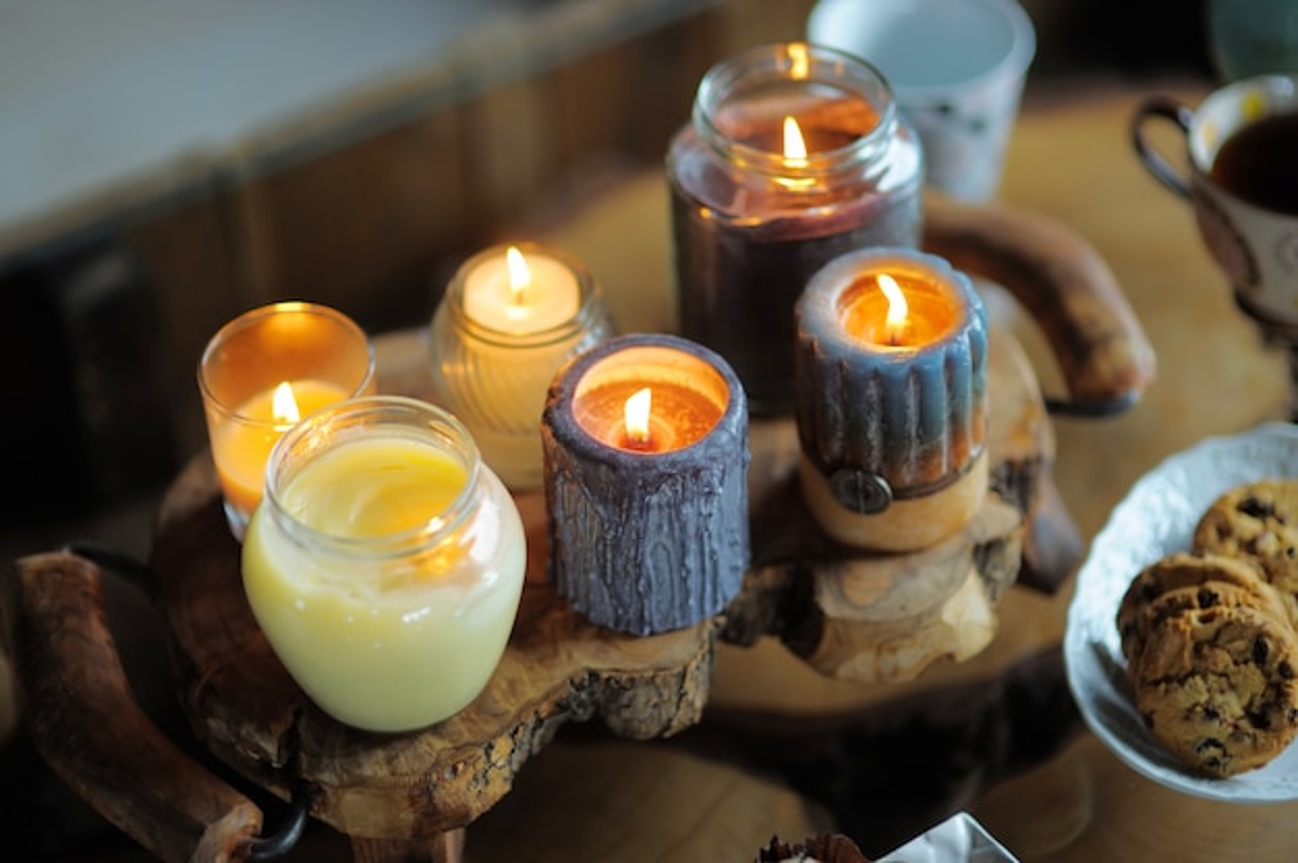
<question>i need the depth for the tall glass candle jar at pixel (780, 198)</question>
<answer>1004 mm.</answer>
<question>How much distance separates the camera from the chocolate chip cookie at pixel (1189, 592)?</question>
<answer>959 mm.</answer>
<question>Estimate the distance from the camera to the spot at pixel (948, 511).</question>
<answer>985 mm.</answer>
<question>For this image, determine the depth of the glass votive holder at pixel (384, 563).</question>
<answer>885 mm.</answer>
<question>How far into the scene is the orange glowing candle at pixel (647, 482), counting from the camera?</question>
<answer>910 mm.</answer>
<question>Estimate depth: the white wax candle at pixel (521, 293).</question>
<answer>1000 mm.</answer>
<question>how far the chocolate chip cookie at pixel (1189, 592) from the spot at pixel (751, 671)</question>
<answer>228 mm.</answer>
